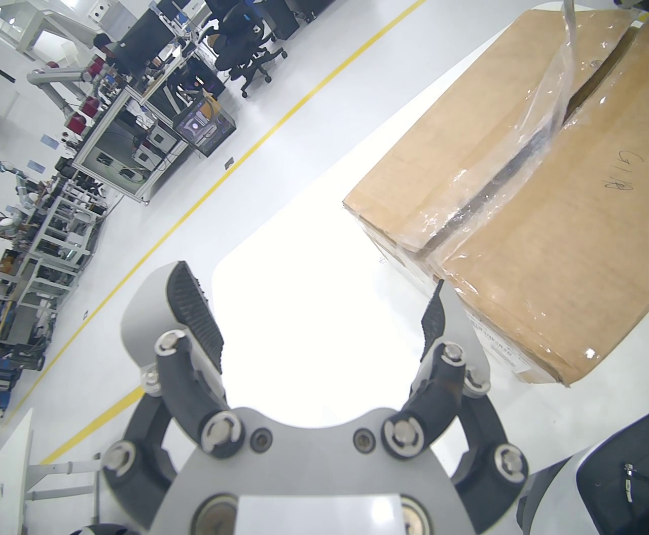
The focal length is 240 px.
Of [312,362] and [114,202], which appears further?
[114,202]

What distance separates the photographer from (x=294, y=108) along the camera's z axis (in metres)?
2.163

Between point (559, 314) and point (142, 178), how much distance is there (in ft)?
12.883

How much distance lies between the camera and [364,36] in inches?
80.15

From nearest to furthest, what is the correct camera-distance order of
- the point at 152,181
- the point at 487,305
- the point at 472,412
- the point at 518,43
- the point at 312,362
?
the point at 472,412 → the point at 487,305 → the point at 518,43 → the point at 312,362 → the point at 152,181

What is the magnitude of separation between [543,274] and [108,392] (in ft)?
9.454

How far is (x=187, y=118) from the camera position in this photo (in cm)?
242.6

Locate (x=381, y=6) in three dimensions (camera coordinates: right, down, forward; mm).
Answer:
(627, -2495, 2097)

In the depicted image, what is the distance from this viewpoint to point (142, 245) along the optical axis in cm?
282.9

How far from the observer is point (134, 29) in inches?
87.89

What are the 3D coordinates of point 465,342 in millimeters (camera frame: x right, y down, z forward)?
(57, 27, 90)

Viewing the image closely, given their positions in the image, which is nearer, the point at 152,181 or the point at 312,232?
the point at 312,232

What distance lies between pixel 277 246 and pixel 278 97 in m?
2.549

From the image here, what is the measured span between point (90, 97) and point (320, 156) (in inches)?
130.96

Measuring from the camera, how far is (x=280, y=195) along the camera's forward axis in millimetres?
1760

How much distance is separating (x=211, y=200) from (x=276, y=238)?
6.683ft

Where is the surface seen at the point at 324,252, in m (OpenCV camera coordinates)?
(0.020, -0.037, 0.487)

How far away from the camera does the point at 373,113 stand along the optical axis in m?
1.580

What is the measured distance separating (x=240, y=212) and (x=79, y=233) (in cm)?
400.1

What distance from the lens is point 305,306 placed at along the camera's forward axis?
459 millimetres

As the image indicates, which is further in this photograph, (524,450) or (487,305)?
(524,450)

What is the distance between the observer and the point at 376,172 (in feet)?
0.859

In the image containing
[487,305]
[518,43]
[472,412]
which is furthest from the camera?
[518,43]
